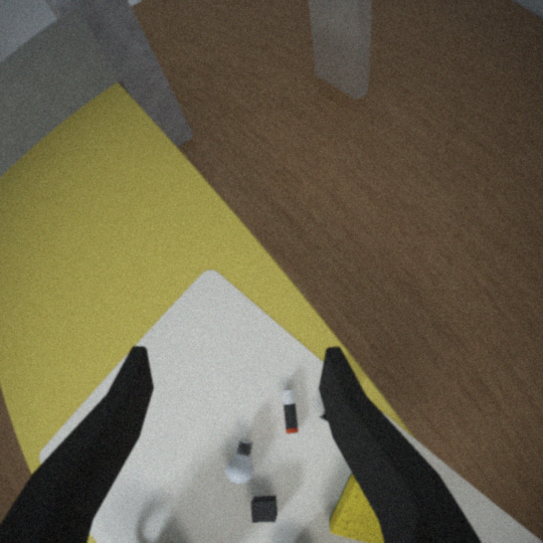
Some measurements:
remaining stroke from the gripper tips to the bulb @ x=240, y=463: 10.5cm
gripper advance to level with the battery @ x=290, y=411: 14.6cm
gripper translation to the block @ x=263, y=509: 2.9cm right, 26.2cm down, 6.4cm forward
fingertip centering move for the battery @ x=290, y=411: 5.8cm right, 18.5cm down
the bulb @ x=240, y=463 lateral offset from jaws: 0.4cm right
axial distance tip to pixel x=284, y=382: 18.1cm
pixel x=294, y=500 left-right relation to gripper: right
